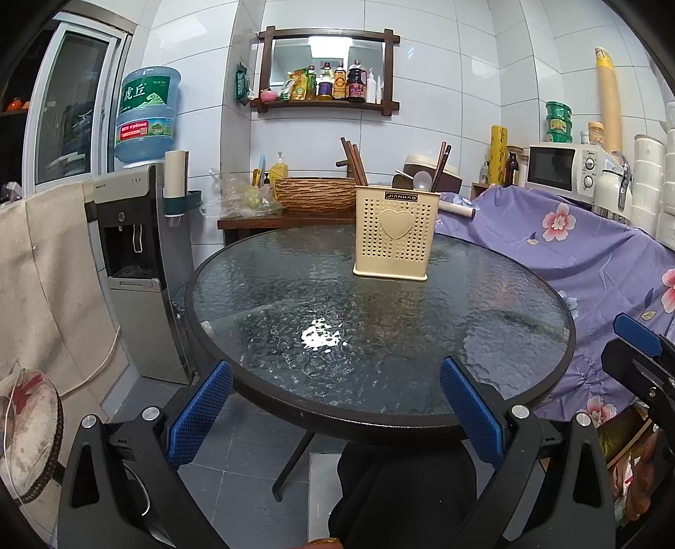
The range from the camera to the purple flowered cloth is 83.3 centimetres.
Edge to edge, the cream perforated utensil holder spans 13.1 centimetres.
